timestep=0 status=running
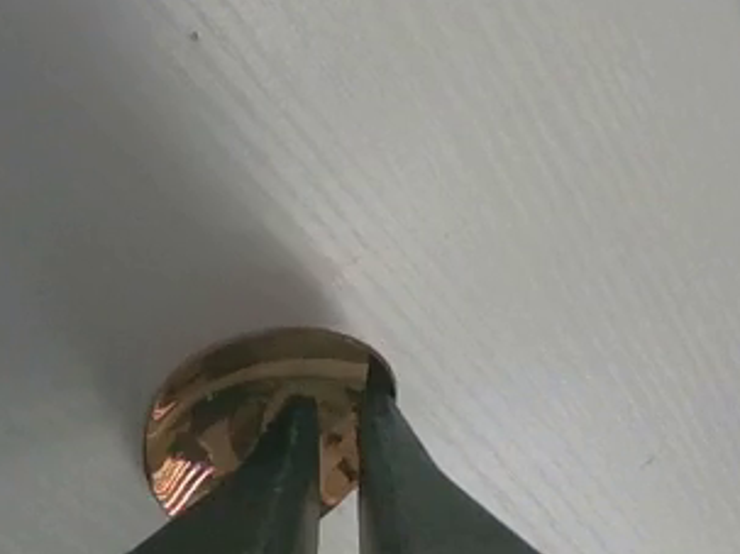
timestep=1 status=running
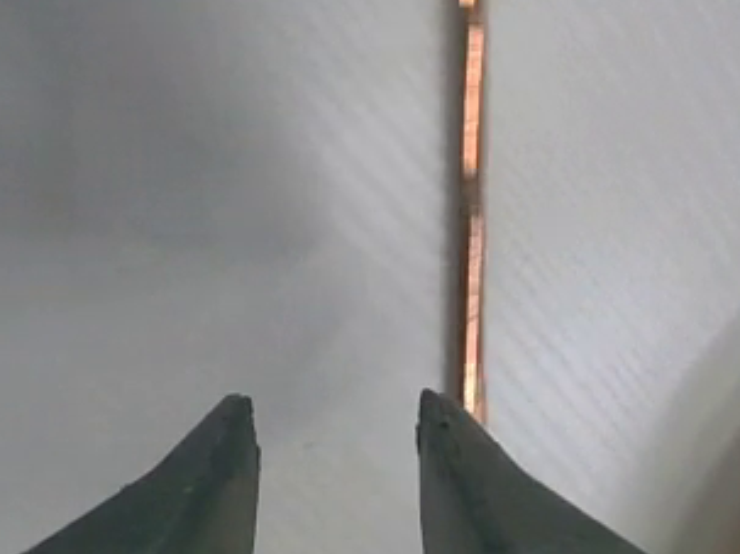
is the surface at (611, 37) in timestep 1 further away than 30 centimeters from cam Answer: no
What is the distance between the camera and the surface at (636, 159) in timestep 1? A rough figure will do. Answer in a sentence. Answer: The camera is separated from the surface at (636, 159) in timestep 1 by 19 centimeters.
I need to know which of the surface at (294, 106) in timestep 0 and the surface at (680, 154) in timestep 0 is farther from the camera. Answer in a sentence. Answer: Between the surface at (680, 154) in timestep 0 and the surface at (294, 106) in timestep 0, the one that lies farther from the camera is the surface at (680, 154) in timestep 0.
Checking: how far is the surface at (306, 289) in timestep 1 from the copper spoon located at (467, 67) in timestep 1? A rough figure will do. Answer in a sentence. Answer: The surface at (306, 289) in timestep 1 and the copper spoon located at (467, 67) in timestep 1 are 5 centimeters apart.
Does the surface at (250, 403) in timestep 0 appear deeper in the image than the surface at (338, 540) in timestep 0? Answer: no
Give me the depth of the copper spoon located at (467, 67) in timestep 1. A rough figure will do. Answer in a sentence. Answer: The distance between the lens and the copper spoon located at (467, 67) in timestep 1 is 17 centimeters.
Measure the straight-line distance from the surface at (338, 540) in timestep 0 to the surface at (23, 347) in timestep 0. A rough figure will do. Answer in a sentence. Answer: The real-world distance between the surface at (338, 540) in timestep 0 and the surface at (23, 347) in timestep 0 is approximately 7 centimeters.
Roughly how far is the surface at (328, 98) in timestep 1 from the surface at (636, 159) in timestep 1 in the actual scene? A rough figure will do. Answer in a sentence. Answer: A string stretched from the surface at (328, 98) in timestep 1 to the surface at (636, 159) in timestep 1 would measure 6 centimeters.
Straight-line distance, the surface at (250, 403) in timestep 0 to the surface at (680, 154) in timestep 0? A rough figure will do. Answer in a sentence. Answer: The surface at (250, 403) in timestep 0 and the surface at (680, 154) in timestep 0 are 9 centimeters apart.
